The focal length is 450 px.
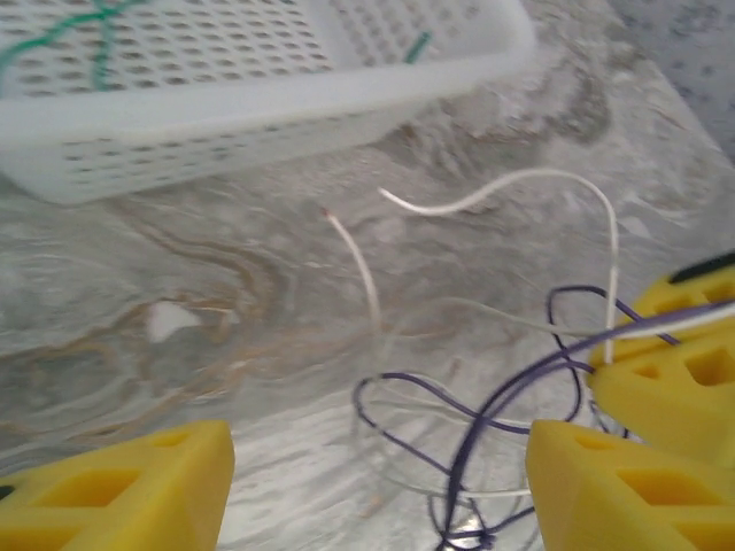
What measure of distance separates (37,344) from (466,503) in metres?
0.209

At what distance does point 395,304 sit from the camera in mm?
254

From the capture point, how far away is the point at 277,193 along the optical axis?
25.1 cm

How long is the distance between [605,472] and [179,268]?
0.198 meters

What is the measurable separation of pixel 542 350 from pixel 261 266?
181 mm

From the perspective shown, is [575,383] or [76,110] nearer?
[76,110]

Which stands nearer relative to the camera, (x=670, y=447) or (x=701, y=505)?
(x=701, y=505)

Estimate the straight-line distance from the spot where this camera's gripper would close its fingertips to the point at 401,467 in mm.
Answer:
142

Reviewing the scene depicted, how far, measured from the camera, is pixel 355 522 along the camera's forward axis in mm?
203

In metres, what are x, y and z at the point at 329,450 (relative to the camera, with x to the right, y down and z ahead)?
(-0.021, 0.082, 0.211)

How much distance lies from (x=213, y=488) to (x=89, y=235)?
0.544 ft

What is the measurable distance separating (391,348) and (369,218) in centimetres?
7.9

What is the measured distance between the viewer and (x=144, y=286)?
205mm

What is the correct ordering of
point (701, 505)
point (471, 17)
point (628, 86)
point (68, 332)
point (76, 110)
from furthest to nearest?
point (628, 86) → point (471, 17) → point (68, 332) → point (76, 110) → point (701, 505)

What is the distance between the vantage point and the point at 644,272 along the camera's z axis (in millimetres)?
357

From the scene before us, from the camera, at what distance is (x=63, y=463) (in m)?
0.071

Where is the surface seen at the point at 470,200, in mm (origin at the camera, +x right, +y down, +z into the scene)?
(66, -52, 308)

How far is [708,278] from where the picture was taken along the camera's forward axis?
0.130 metres

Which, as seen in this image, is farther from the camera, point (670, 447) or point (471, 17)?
point (471, 17)

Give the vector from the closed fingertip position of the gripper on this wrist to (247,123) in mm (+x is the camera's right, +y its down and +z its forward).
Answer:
(-40, -82, 46)

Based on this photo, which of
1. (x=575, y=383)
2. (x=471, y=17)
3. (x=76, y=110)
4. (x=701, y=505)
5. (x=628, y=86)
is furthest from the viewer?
(x=628, y=86)

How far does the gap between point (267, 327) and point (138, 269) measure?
0.065 meters

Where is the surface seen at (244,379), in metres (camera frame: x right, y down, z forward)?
(-0.060, 0.048, 0.207)

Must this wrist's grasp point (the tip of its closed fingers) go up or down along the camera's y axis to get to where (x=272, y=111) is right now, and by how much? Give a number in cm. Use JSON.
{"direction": "up", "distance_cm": 8.7}

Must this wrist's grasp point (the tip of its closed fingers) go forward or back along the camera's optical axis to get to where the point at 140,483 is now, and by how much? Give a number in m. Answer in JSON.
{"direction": "back", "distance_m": 0.027}

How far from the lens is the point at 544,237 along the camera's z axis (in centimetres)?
32.5

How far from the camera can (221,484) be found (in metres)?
0.089
